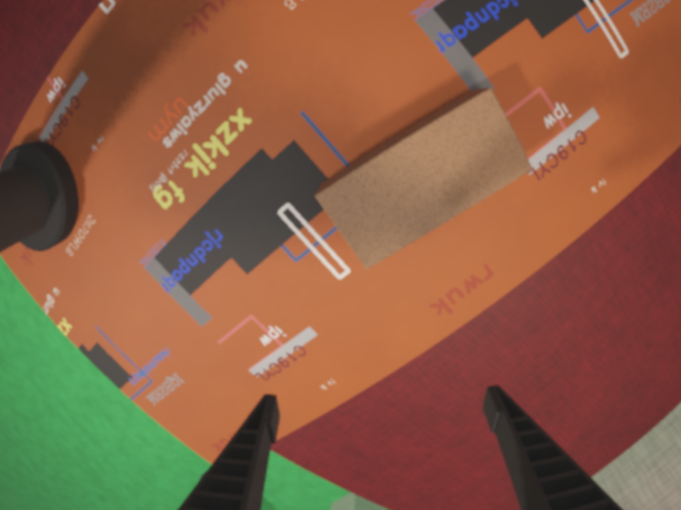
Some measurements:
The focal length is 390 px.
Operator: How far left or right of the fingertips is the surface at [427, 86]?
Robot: Right: 3.6 centimetres.
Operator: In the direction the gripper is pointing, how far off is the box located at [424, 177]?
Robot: 10.3 centimetres.
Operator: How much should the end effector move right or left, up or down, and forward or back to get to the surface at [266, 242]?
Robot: Left: 7.1 centimetres, up: 1.3 centimetres, forward: 13.9 centimetres.
